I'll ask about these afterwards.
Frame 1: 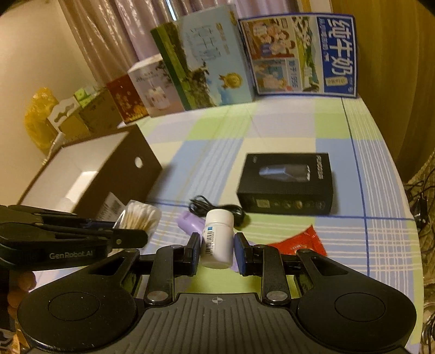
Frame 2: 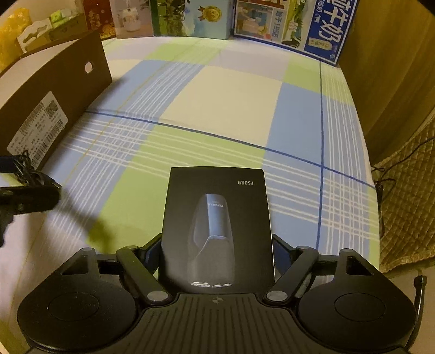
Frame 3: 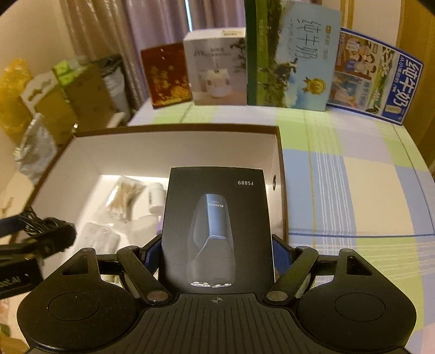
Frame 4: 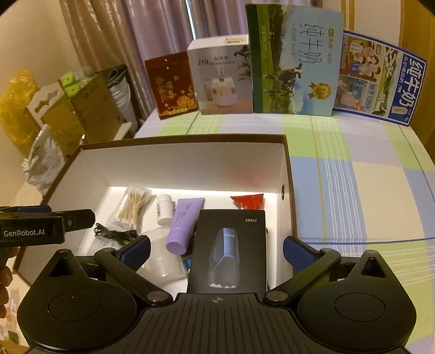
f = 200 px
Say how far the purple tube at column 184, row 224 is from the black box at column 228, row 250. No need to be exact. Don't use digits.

eight centimetres

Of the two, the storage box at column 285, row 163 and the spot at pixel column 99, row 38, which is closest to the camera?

the storage box at column 285, row 163

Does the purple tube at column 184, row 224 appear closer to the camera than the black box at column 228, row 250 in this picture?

nope

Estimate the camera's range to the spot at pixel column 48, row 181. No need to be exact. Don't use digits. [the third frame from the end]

eleven centimetres

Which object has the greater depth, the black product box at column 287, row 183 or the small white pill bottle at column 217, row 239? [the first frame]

the black product box

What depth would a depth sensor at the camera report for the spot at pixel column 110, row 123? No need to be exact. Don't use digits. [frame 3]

one hundred twelve centimetres

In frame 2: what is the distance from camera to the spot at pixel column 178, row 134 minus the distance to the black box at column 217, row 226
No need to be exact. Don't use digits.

twelve centimetres

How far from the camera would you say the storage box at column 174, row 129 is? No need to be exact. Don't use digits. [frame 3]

twenty-six centimetres

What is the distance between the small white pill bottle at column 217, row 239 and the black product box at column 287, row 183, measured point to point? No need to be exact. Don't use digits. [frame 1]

fifteen centimetres

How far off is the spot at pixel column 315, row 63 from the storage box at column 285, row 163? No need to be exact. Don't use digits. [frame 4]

thirty centimetres

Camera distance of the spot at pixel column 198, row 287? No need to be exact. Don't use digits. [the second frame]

eleven centimetres

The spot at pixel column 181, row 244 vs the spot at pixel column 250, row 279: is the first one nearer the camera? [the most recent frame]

nope

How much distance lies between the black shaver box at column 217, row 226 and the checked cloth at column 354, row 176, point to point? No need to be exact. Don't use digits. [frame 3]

thirty-three centimetres

